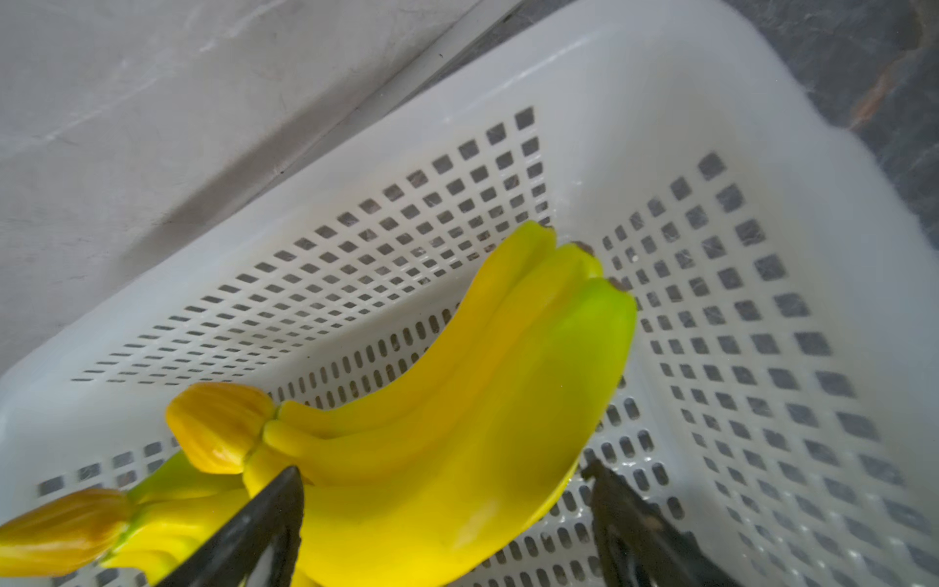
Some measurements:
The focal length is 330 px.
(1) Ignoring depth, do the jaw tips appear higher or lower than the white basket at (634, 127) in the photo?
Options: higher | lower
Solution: lower
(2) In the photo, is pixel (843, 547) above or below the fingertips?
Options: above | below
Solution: below
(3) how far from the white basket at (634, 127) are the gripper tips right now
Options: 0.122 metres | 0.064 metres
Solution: 0.122 metres
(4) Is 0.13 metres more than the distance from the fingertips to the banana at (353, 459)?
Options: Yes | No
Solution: Yes
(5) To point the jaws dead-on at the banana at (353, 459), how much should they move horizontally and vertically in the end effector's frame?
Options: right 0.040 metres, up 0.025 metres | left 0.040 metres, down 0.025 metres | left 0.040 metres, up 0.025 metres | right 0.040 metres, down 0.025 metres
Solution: left 0.040 metres, down 0.025 metres
